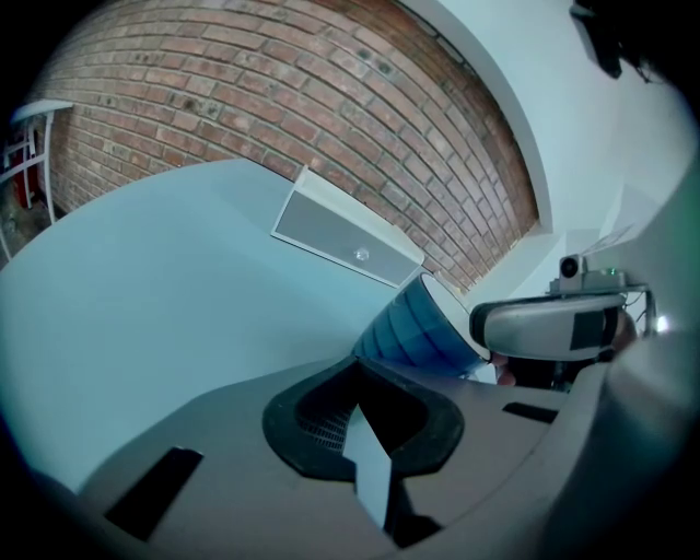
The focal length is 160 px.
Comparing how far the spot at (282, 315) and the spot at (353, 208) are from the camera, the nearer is the spot at (282, 315).
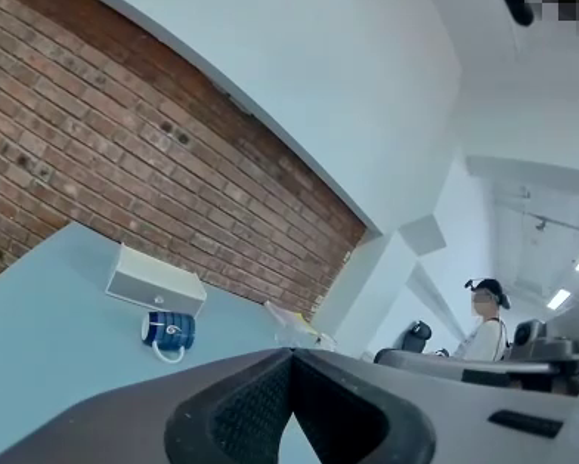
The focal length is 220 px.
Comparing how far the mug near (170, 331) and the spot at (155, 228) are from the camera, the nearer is the mug near (170, 331).
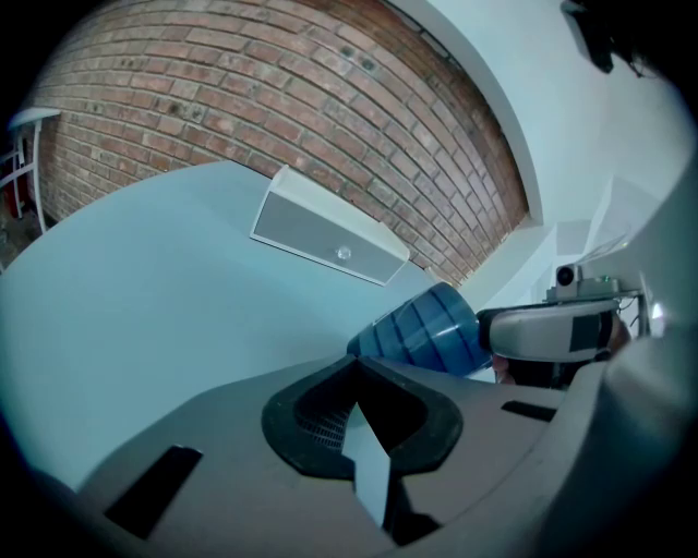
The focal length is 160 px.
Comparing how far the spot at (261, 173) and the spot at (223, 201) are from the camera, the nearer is the spot at (223, 201).
